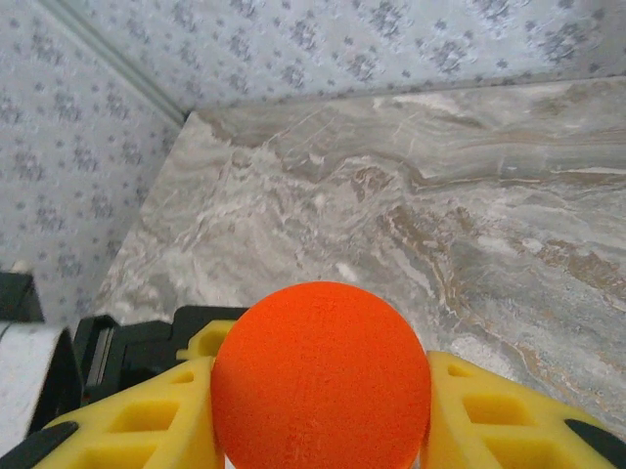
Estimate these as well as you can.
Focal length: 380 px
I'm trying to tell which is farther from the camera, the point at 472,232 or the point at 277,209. point at 277,209
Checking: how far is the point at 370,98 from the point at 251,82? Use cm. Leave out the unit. 21.3
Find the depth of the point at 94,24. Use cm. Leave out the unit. 62.2
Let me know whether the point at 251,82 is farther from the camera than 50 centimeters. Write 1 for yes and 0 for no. 1
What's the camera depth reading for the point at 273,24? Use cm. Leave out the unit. 50.2
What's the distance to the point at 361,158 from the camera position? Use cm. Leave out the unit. 49.6
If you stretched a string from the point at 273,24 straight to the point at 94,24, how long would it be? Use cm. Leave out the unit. 33.7
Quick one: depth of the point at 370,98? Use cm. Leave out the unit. 53.5
